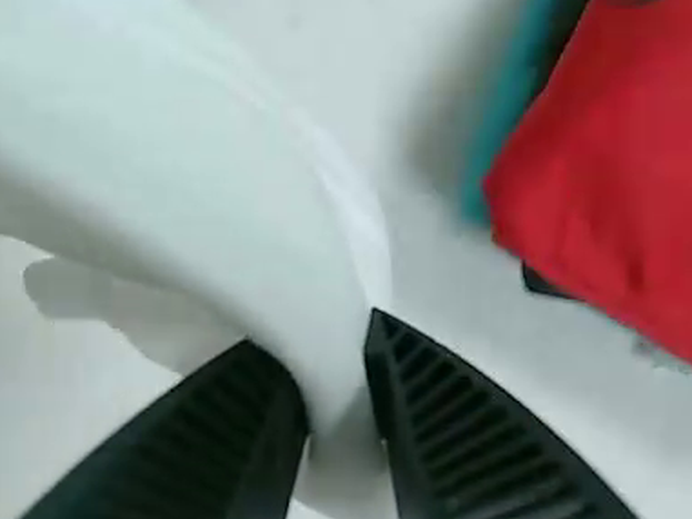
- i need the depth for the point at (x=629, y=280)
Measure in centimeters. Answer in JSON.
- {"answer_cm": 22.7}
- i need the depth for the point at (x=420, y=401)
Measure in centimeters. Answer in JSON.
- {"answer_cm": 11.1}
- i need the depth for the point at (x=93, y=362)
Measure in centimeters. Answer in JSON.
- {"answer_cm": 25.6}
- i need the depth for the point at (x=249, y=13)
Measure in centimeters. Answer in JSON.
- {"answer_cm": 26.5}
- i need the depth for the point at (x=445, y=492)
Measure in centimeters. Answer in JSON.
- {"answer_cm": 9.3}
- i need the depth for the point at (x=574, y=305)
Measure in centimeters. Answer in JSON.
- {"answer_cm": 28.0}
